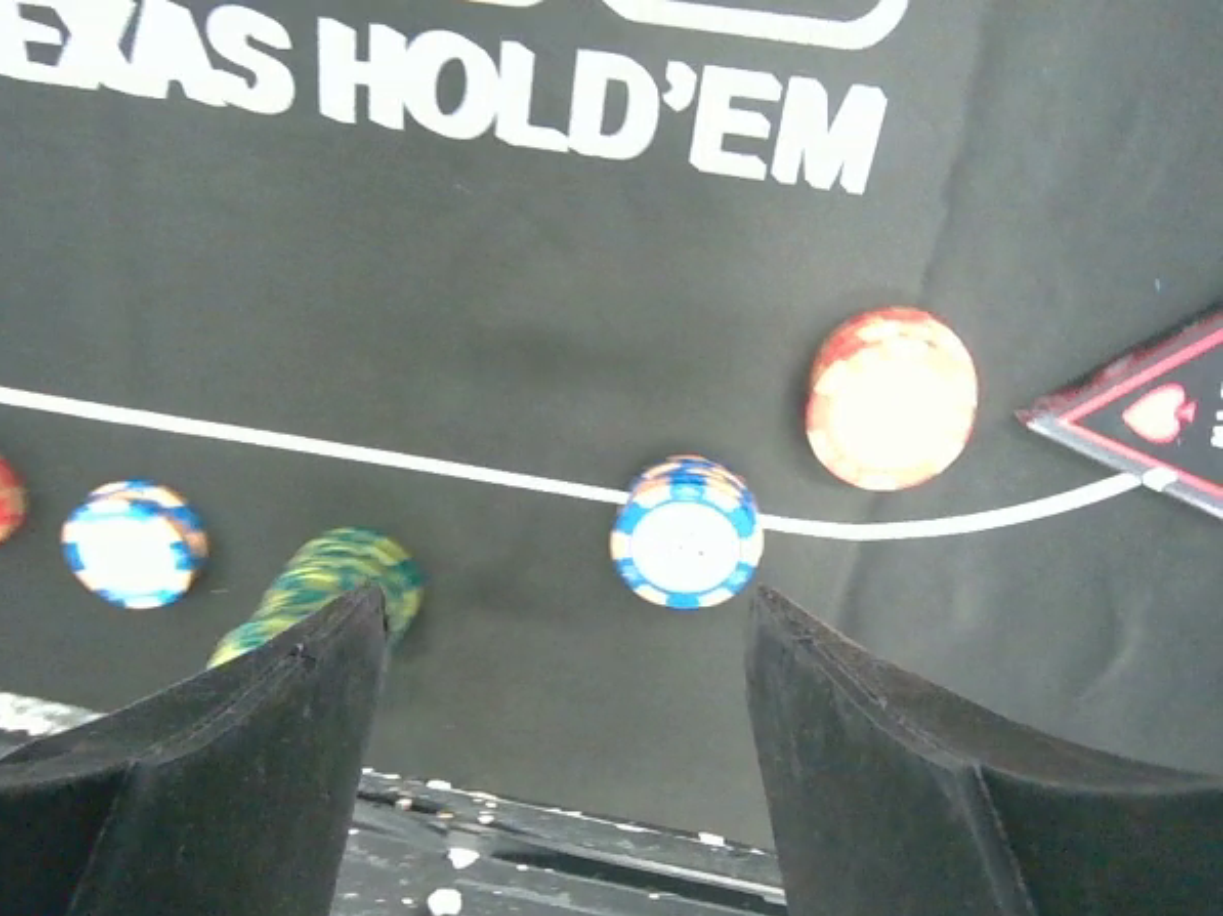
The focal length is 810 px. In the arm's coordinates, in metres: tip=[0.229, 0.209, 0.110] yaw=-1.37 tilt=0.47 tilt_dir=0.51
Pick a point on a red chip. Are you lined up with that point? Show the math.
Red chip: at (892, 400)
Where the gripper would land: (614, 437)
Error right in the picture: about 0.070 m
Error up in the picture: about 0.020 m
Picture right, in the arm's axes = (cos(yaw), sin(yaw)) = (cos(-1.37), sin(-1.37)) = (0.199, -0.980)
Picture up, in the arm's axes = (-sin(yaw), cos(yaw)) = (0.980, 0.199)
Move = error right * picture right + error up * picture up = 0.070 * (0.199, -0.980) + 0.020 * (0.980, 0.199) = (0.034, -0.065) m
New position = tip + move = (0.229, 0.209) + (0.034, -0.065) = (0.263, 0.144) m
Distance to move = sqrt(0.034^2 + (-0.065)^2) = 0.073 m
Lined up (within 0.02 m)? 0.073 >= 0.02, so no
